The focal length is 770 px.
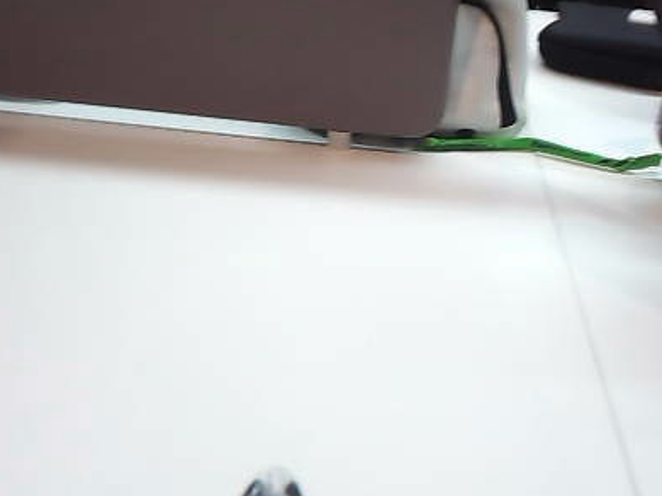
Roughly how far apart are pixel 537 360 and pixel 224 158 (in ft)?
1.208

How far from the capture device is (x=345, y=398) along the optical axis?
1.487ft

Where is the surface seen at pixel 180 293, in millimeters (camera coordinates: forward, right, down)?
(537, -103, 31)

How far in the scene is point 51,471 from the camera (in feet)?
1.301

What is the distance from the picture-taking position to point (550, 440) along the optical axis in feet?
1.423

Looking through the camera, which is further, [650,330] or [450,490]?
[650,330]

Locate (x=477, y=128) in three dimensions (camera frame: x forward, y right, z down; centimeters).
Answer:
(79.2, 15.3, -12.4)

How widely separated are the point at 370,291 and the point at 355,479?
173 millimetres

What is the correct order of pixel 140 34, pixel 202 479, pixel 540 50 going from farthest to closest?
pixel 540 50 > pixel 140 34 > pixel 202 479

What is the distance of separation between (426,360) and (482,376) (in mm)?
35

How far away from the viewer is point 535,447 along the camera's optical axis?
0.428 meters

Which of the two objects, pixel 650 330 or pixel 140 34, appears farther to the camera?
pixel 140 34

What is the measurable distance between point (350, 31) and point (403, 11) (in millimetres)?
52

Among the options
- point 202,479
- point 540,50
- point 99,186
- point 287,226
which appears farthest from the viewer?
point 540,50

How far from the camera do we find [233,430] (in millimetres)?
427

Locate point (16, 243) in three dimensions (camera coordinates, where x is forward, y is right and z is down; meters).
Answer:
(0.580, -0.233, -0.004)

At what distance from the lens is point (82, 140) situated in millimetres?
750

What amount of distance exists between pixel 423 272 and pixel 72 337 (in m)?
0.248

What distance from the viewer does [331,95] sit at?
0.737m

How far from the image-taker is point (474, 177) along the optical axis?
0.729 metres

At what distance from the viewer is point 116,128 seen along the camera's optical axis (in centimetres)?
78.0

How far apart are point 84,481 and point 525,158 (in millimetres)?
540

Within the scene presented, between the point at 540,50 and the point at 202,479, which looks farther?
the point at 540,50
